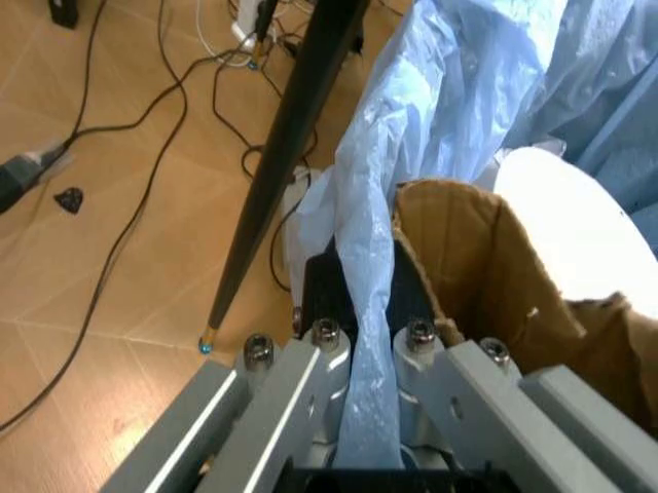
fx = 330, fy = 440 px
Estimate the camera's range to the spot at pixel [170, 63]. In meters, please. 1.061
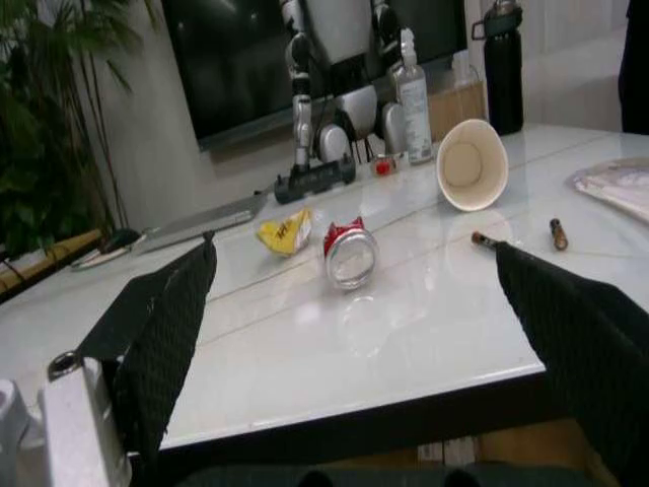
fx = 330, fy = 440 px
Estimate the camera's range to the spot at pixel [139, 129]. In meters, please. 2.610
